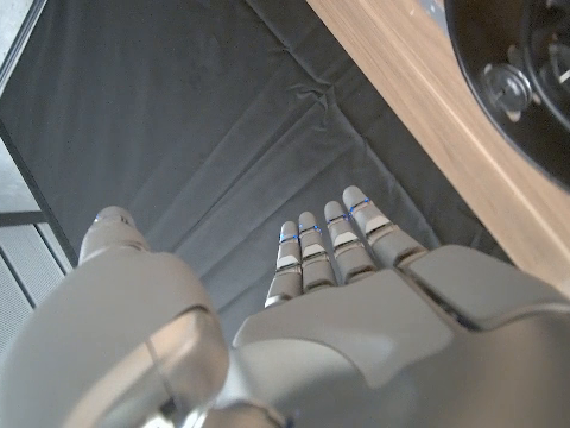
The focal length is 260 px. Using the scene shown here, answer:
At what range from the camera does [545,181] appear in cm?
26.7

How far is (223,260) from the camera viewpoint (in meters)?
0.608

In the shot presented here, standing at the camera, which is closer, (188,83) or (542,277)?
(542,277)

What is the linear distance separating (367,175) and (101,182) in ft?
2.228

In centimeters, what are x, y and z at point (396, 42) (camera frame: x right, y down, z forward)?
(14.1, -20.0, 34.4)

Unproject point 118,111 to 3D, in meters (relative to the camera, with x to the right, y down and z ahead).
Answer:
(-0.429, -0.242, 0.679)

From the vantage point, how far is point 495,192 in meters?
0.365

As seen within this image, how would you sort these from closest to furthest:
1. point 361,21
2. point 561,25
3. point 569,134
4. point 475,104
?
1. point 561,25
2. point 569,134
3. point 475,104
4. point 361,21

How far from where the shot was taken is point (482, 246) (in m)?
0.470

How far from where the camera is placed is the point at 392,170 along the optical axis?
1.656ft

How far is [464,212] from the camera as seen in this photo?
47.7 cm

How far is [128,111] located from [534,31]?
759mm

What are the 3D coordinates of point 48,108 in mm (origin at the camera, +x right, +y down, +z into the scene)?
(-680, -276, 755)

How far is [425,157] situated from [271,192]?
302 mm

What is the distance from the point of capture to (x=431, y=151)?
47.1 cm

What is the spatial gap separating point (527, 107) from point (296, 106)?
41.3 centimetres

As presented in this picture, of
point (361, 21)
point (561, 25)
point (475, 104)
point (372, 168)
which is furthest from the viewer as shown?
point (372, 168)

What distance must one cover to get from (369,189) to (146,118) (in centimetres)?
55.3

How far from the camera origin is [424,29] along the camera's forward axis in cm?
28.0

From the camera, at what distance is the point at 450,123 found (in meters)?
0.353

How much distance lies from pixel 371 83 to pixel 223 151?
329 mm

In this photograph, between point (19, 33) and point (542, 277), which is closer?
point (542, 277)

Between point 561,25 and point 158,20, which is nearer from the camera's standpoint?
point 561,25
